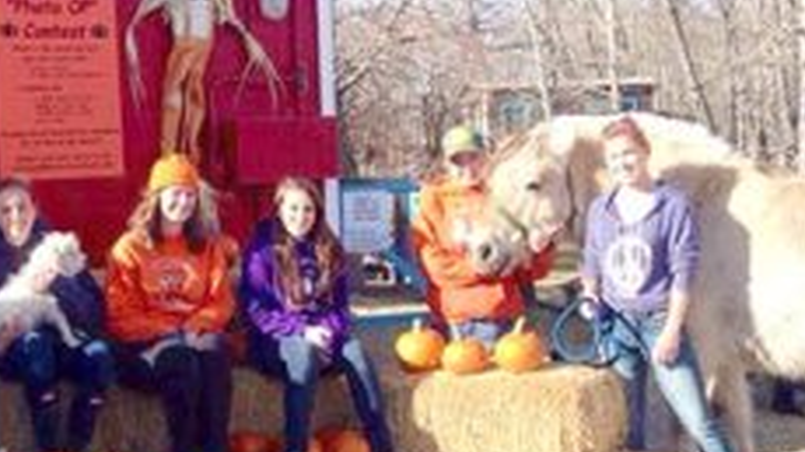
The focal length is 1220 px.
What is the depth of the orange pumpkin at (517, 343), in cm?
553.9
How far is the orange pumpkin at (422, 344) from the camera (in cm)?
576.6
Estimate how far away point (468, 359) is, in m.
5.617
